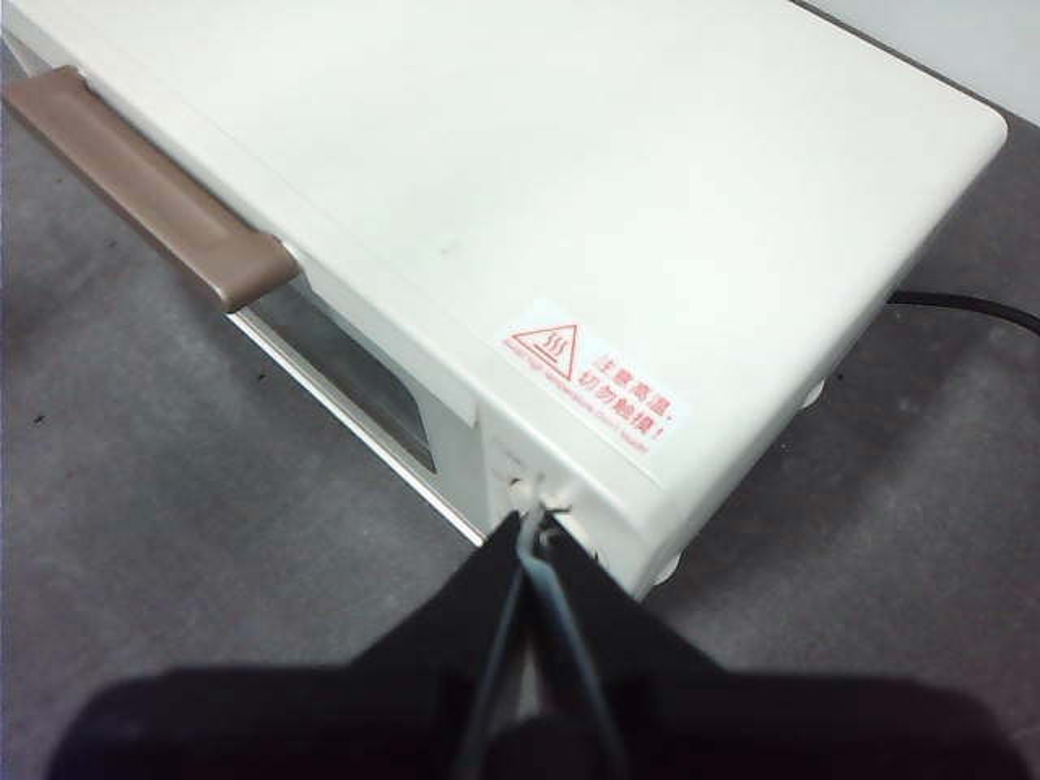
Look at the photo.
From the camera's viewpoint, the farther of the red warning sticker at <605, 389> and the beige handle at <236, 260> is the beige handle.
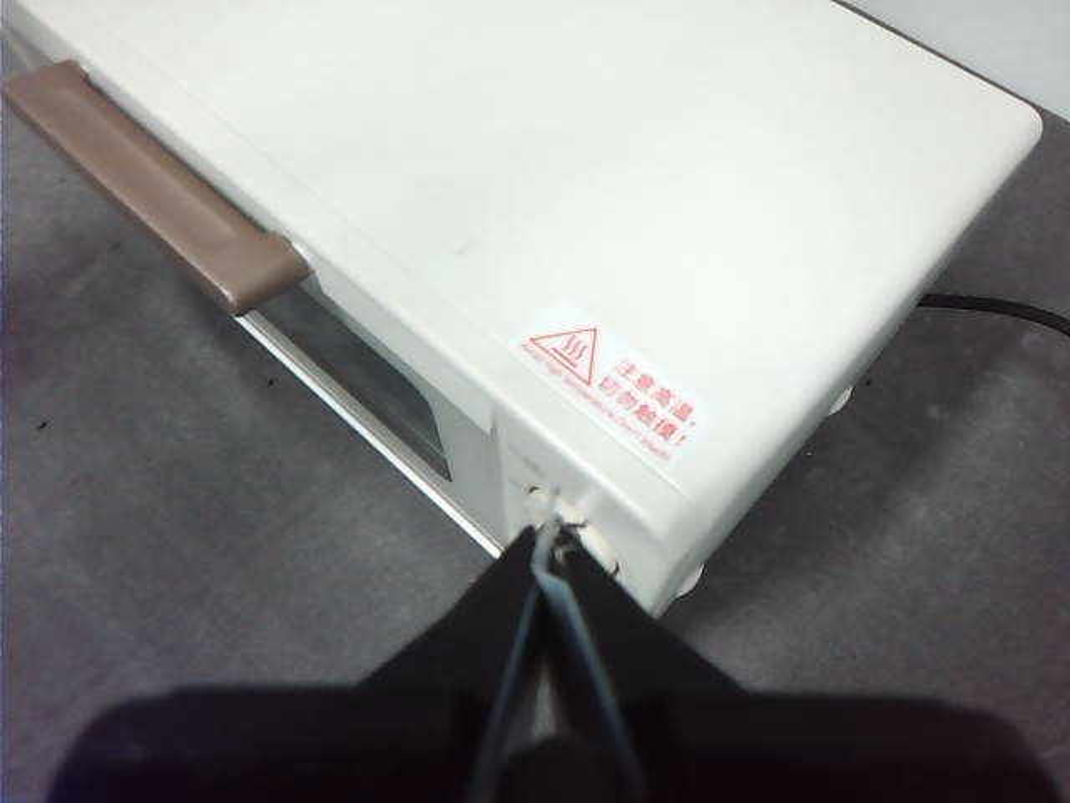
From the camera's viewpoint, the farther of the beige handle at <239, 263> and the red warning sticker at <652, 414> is the beige handle.
